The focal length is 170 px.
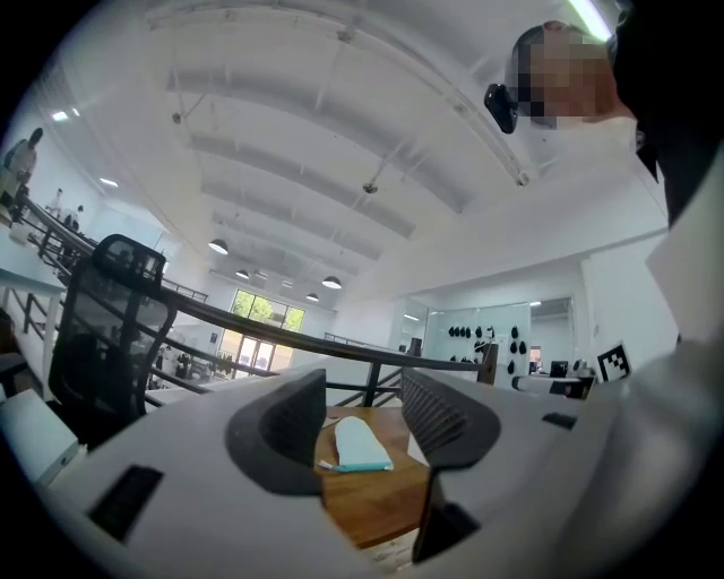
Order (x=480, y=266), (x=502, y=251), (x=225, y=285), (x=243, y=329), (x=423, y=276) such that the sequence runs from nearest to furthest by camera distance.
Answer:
(x=243, y=329)
(x=502, y=251)
(x=480, y=266)
(x=423, y=276)
(x=225, y=285)

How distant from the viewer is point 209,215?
413.7 centimetres

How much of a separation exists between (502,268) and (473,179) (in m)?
1.548

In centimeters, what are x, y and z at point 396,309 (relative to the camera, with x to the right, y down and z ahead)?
(85.8, 57.4, 422.5)

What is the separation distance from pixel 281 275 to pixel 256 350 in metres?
3.532

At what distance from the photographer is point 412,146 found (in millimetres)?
2050

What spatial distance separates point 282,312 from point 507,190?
7.311 meters

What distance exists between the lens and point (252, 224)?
4626 millimetres

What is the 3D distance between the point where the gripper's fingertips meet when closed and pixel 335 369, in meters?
2.521

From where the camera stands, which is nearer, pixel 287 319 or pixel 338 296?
pixel 287 319

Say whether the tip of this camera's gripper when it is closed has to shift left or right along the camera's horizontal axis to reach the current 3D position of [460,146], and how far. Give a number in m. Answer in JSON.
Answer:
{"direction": "right", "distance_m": 1.380}

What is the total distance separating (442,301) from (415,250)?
177.2 cm

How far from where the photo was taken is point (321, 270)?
6.471 metres

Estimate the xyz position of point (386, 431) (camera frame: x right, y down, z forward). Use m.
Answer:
(0.092, 0.563, 0.539)

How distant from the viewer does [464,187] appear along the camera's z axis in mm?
2424

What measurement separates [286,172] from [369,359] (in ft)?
12.273

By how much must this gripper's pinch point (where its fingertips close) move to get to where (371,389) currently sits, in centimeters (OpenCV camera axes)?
(4.7, 57.1, 82.6)

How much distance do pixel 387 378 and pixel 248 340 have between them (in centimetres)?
661.7

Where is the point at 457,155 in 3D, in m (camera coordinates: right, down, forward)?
(1.402, -1.943, 1.945)

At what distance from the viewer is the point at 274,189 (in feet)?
11.339

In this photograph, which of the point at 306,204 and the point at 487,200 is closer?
the point at 487,200

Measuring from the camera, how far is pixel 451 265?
2.724 meters

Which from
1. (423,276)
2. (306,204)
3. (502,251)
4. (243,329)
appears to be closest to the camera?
(243,329)

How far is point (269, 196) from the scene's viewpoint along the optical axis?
3.701 m

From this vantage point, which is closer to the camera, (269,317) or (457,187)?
(457,187)

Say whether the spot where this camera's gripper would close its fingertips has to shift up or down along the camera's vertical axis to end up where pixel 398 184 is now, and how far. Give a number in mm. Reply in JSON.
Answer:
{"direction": "up", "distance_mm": 1949}

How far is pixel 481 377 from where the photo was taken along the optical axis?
1.523 metres
